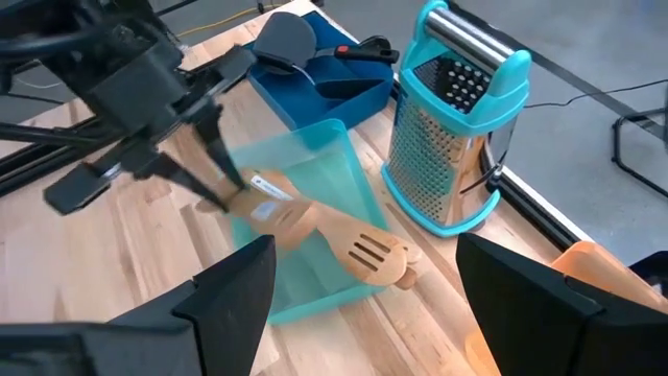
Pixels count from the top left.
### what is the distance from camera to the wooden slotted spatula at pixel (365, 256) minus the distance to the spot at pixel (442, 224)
-6.0 centimeters

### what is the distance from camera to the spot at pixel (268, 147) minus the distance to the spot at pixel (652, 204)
-82.3 centimeters

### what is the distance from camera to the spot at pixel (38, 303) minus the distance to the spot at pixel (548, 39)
-146.6 centimeters

